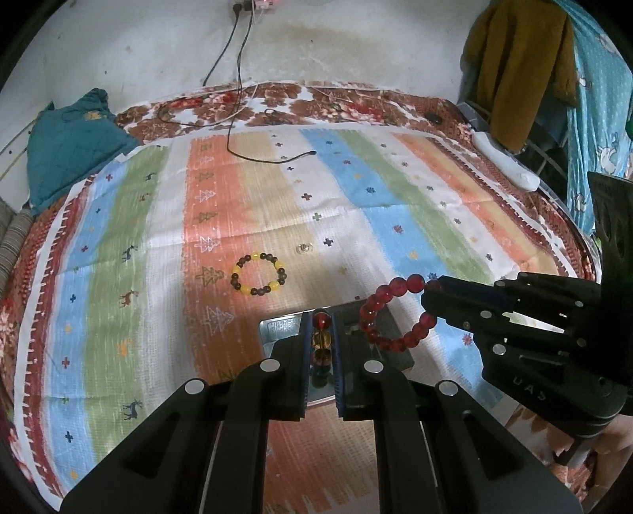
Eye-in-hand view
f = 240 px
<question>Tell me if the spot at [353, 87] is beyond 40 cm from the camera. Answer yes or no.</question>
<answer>yes</answer>
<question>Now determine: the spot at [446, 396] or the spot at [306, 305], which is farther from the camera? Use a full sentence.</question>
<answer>Of the spot at [446, 396] and the spot at [306, 305], the more remote from the camera is the spot at [306, 305].</answer>
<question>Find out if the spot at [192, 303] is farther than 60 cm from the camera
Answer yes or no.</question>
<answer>no</answer>
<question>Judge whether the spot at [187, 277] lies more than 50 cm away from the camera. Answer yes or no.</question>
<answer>no</answer>
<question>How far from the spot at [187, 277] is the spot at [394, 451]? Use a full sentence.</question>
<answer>The real-world distance between the spot at [394, 451] and the spot at [187, 277] is approximately 33.5 cm.</answer>
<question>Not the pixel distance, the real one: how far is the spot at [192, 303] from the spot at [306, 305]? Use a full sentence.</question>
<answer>From the spot at [192, 303] to the spot at [306, 305] it is 15.2 cm.</answer>
